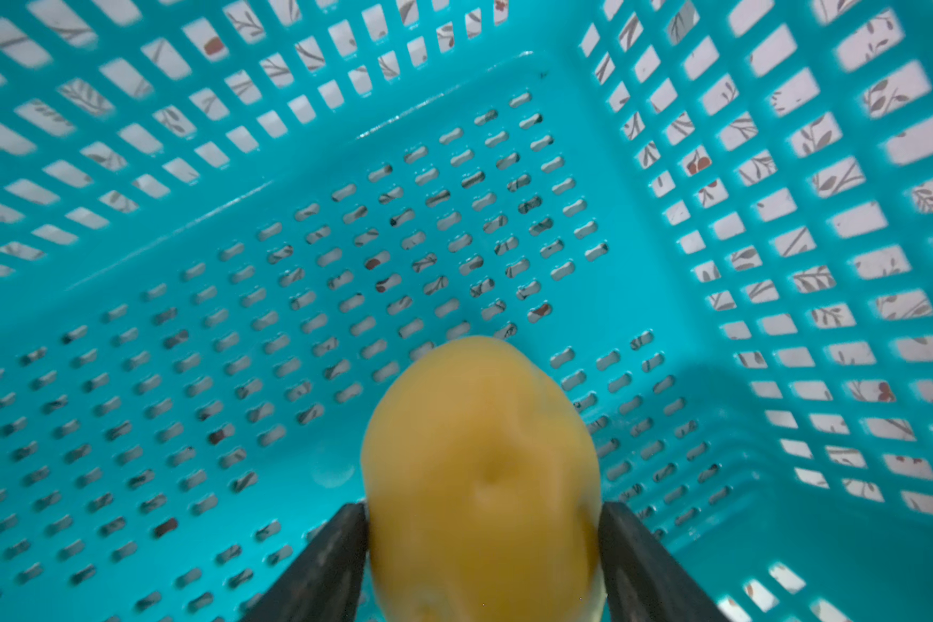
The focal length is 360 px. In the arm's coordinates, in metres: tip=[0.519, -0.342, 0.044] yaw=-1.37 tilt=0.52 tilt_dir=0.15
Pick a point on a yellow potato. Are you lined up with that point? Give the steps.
Yellow potato: at (480, 444)
Spot straight below the gripper: (479, 524)
Gap right in the picture ≈ -0.001 m
Gap up in the picture ≈ 0.023 m
Picture right, in the arm's axes = (cos(yaw), sin(yaw)) = (cos(-1.37), sin(-1.37)) = (0.199, -0.980)
Picture up, in the arm's axes = (-sin(yaw), cos(yaw)) = (0.980, 0.199)
Move = gap right × picture right + gap up × picture up = -0.001 × (0.199, -0.980) + 0.023 × (0.980, 0.199) = (0.022, 0.006) m
Goal = tip + move = (0.519, -0.342) + (0.022, 0.006) = (0.541, -0.336) m
Length of the move = √(0.022² + 0.006²) = 0.023 m
Lined up (within 0.02 m)? 0.023 ≥ 0.02, so no
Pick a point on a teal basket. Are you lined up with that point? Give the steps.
Teal basket: at (389, 222)
Spot straight below the gripper: (479, 524)
Gap right in the picture ≈ -0.032 m
Gap up in the picture ≈ 0.086 m
Picture right, in the arm's axes = (cos(yaw), sin(yaw)) = (cos(-1.37), sin(-1.37)) = (0.199, -0.980)
Picture up, in the arm's axes = (-sin(yaw), cos(yaw)) = (0.980, 0.199)
Move = gap right × picture right + gap up × picture up = -0.032 × (0.199, -0.980) + 0.086 × (0.980, 0.199) = (0.078, 0.048) m
Goal = tip + move = (0.519, -0.342) + (0.078, 0.048) = (0.597, -0.294) m
Length of the move = √(0.078² + 0.048²) = 0.092 m
Lined up (within 0.02 m)? 0.092 ≥ 0.02, so no
